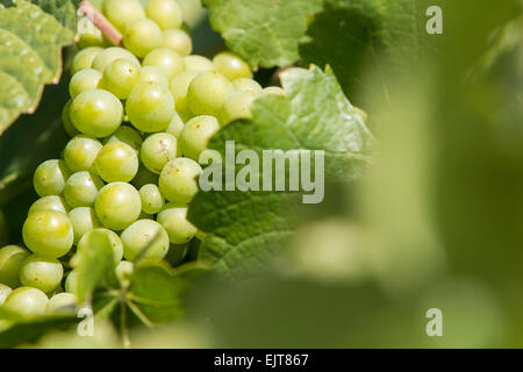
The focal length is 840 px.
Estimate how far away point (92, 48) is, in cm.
26.5
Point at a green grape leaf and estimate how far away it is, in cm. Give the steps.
Position in the image: (285, 131)
Edges: (213, 264), (338, 85)
Apparent size = sqrt((338 - 213)**2 + (264 - 85)**2) = 218 px
Physical size ~ 5.7 cm
Depth = focal length * physical size / apparent size = 840 * 5.7 / 218 = 22.0 cm
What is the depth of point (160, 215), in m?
0.24
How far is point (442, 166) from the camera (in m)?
0.17
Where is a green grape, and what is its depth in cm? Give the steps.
Position in the image: (97, 113)
Edges: (70, 111), (122, 115)
Apparent size = sqrt((122 - 70)**2 + (115 - 111)**2) = 52 px
Physical size ~ 1.5 cm
Depth = focal length * physical size / apparent size = 840 * 1.5 / 52 = 24.2 cm
